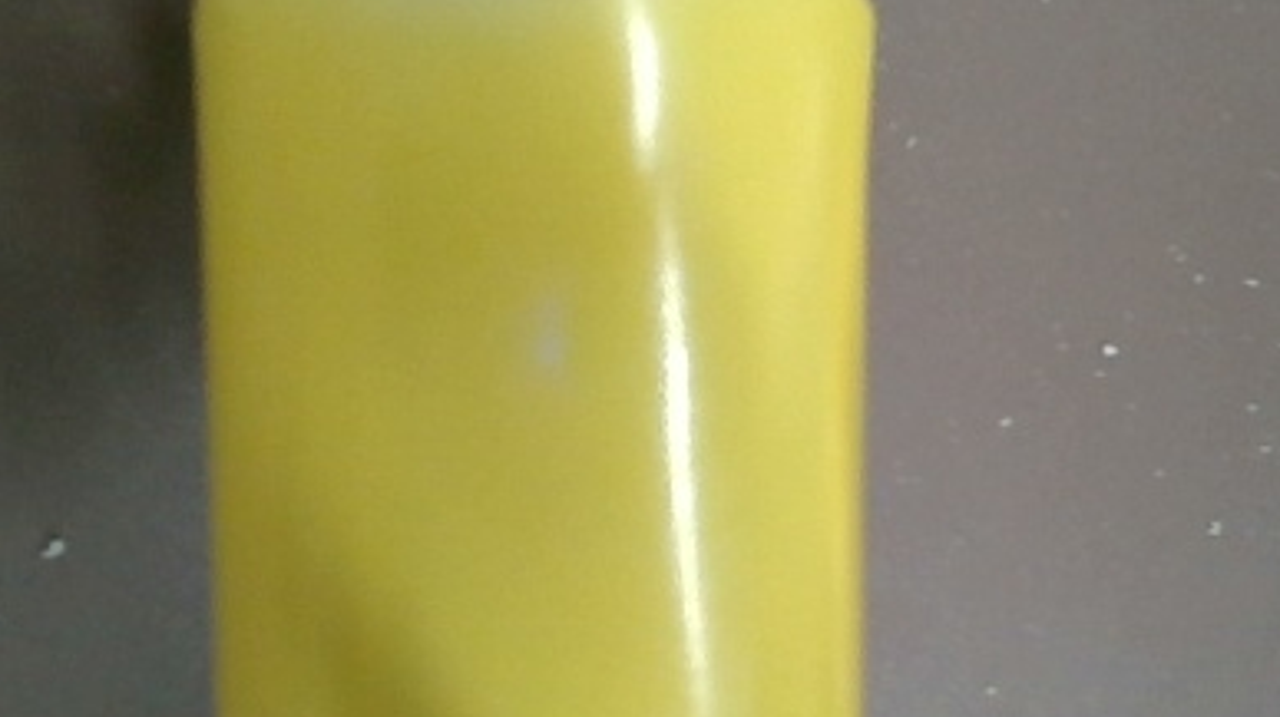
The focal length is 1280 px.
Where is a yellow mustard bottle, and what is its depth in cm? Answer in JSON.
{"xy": [534, 67], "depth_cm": 7.8}
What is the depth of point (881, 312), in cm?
21.2
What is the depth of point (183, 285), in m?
0.161
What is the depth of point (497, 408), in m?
0.079
